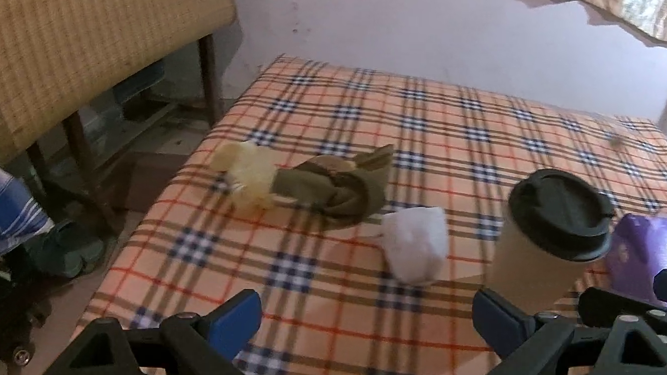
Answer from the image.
Operator: Do you know how wide the small white soft wad is? Roughly is fine. Reply in plain English.
Robot: Something like 6 centimetres.
Operator: What distance separates the purple wipes pack from the camera? Roughly is fine. Reply in plain English.
Robot: 27 centimetres.
Operator: i need the depth for the black lid
Roughly is fine. Reply in plain English.
Robot: It's roughly 23 centimetres from the lens.
Operator: Which one's nearer, the woven chair or the knotted olive cloth? Reply in plain English.
Robot: That would be the knotted olive cloth.
